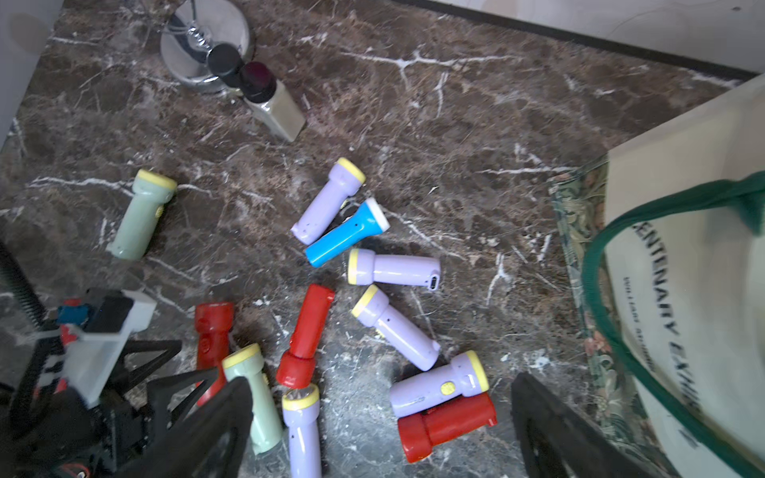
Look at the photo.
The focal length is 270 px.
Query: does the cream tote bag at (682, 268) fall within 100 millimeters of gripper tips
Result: no
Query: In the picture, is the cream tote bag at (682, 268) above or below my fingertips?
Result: above
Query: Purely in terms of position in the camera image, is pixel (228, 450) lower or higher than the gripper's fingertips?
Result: lower
